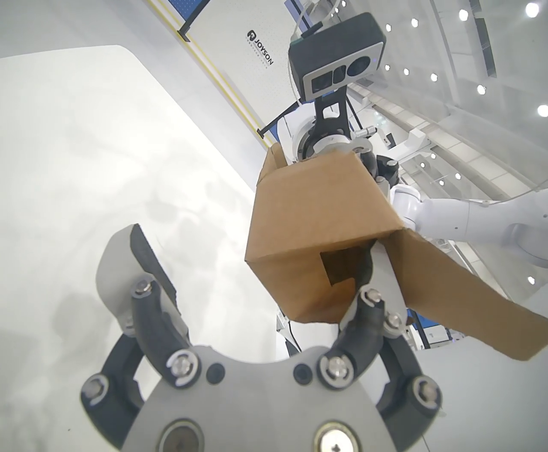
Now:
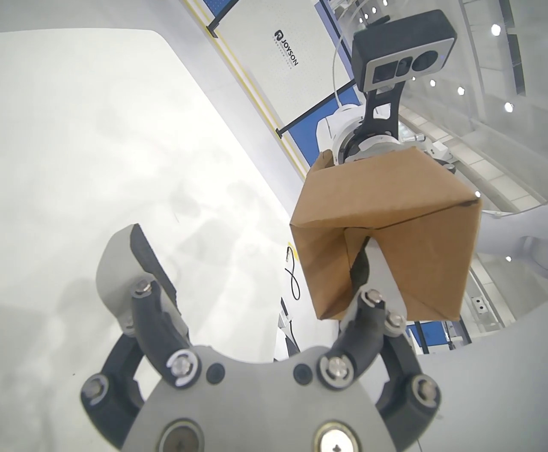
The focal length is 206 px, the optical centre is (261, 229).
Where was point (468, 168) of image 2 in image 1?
[447, 152]
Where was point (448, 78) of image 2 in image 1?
[421, 66]
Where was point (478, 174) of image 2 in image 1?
[457, 157]
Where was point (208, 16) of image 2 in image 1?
[178, 20]
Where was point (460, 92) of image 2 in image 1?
[434, 79]
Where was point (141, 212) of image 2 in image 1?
hidden
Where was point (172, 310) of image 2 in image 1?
on the gripper
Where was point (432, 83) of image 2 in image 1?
[406, 71]
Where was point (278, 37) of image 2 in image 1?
[251, 38]
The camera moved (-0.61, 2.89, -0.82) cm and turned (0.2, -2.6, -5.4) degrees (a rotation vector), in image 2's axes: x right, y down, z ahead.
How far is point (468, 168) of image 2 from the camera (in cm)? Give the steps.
In image 1: (447, 152)
Lens distortion: too large to triangulate
Estimated depth ≈ 420.6 cm
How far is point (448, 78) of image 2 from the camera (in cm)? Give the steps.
In image 1: (421, 66)
Lens distortion: too large to triangulate
Estimated depth ≈ 410.3 cm
